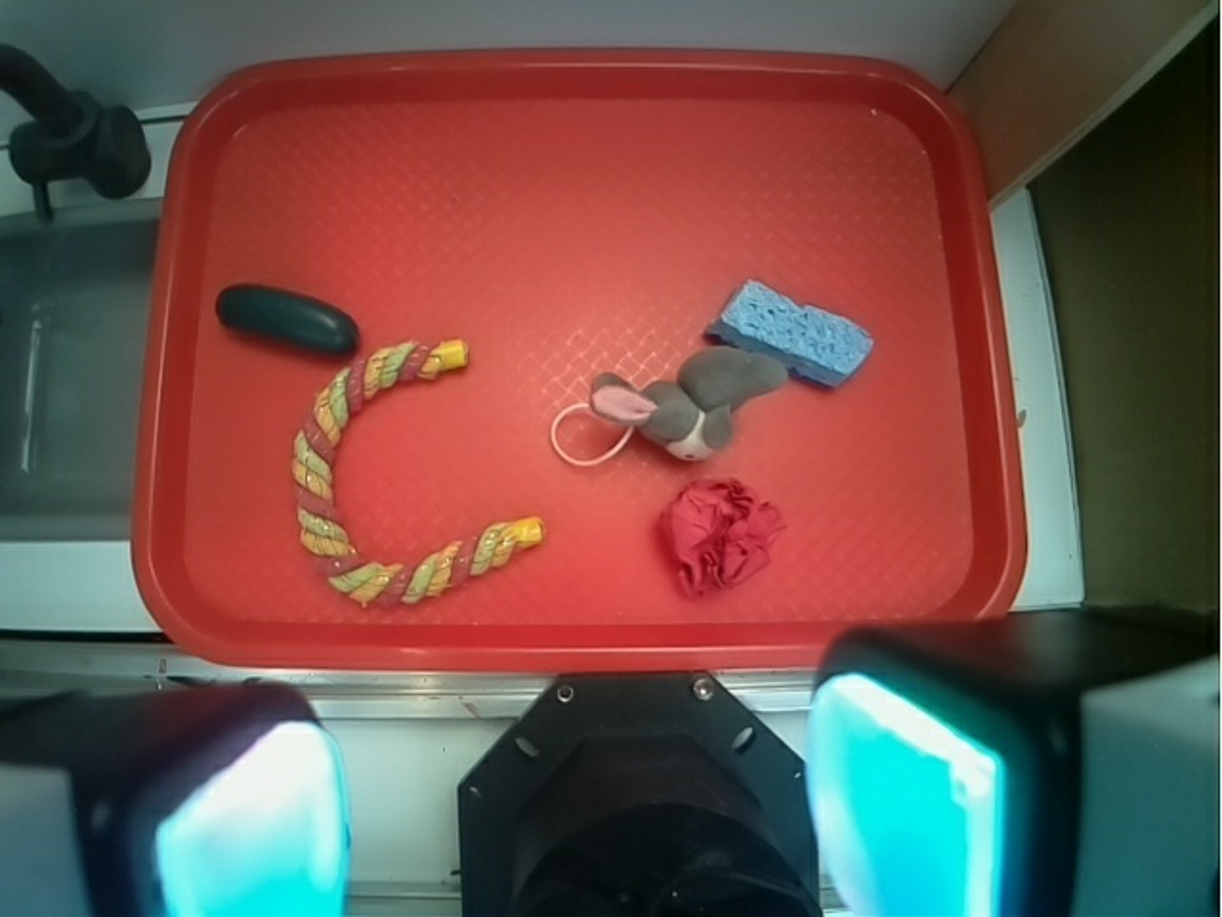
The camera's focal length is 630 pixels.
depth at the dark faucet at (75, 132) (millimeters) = 293
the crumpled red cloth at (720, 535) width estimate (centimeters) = 5
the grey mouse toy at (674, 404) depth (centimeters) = 26
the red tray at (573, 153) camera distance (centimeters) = 31
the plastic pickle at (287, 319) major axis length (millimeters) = 71
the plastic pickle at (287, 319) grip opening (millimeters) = 24
